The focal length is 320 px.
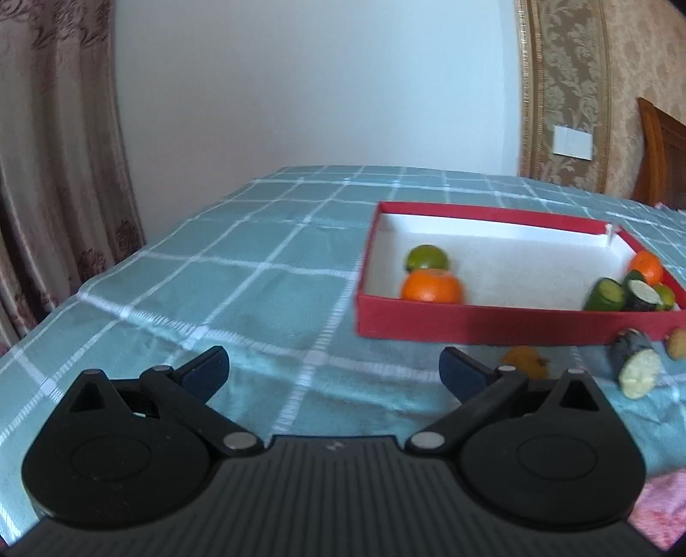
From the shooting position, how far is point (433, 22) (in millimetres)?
673

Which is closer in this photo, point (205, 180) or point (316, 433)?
point (316, 433)

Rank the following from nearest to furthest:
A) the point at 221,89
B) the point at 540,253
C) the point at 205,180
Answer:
the point at 540,253 < the point at 221,89 < the point at 205,180

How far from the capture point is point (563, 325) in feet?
0.55

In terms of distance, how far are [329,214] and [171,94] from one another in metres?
0.75

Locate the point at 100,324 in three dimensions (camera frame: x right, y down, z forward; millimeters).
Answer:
(-207, 47, 225)

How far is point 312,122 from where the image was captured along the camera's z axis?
2.709ft

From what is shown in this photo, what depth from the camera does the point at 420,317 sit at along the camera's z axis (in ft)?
0.62

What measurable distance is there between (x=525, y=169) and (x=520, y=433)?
94.9cm

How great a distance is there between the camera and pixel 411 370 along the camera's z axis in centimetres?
18.1

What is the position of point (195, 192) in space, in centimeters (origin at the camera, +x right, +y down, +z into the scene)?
(-43.7, -24.9, 91.6)

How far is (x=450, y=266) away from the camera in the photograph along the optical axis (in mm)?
280

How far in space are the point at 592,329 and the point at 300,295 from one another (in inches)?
8.92

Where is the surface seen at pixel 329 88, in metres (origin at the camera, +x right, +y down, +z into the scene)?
(-0.014, -0.506, 0.781)

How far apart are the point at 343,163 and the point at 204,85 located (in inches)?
18.97

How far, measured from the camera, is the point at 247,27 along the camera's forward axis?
68.7cm

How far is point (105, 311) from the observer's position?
0.24 m

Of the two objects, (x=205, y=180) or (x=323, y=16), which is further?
(x=205, y=180)

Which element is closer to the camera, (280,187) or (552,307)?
(552,307)

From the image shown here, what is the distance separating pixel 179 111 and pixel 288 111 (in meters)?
0.34

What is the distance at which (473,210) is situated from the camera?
33.1cm

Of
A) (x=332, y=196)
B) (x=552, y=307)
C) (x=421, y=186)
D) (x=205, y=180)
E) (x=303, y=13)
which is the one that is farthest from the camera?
(x=205, y=180)

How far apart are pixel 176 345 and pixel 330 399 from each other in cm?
11.9
